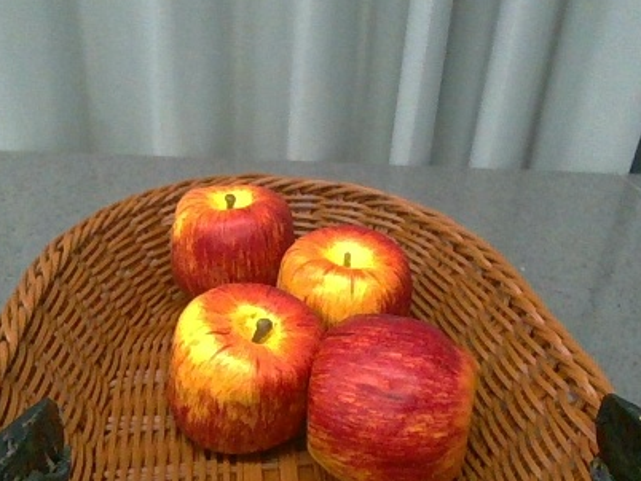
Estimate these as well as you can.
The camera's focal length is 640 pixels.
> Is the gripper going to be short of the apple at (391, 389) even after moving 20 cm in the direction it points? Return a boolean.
false
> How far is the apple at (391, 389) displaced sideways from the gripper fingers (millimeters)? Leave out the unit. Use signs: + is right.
36
